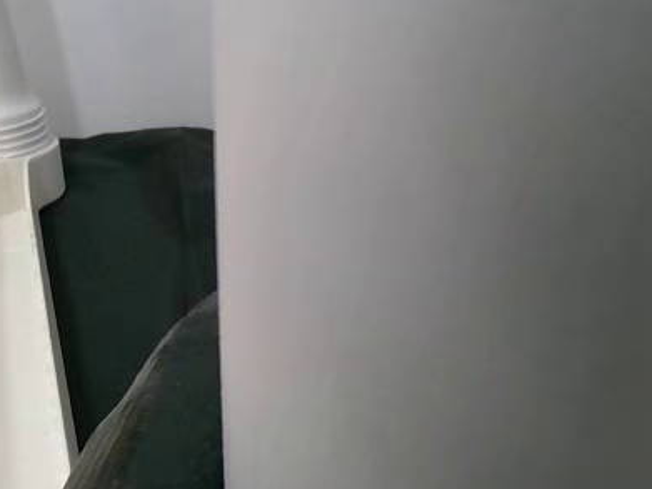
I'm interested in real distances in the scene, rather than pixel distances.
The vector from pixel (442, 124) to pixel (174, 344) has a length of 4.2 centimetres.
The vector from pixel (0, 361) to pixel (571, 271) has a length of 31.2 centimetres.
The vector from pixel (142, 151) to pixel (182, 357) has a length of 42.0 centimetres.
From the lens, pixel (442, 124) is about 4.3 centimetres away.
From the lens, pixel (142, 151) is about 46.7 centimetres away.
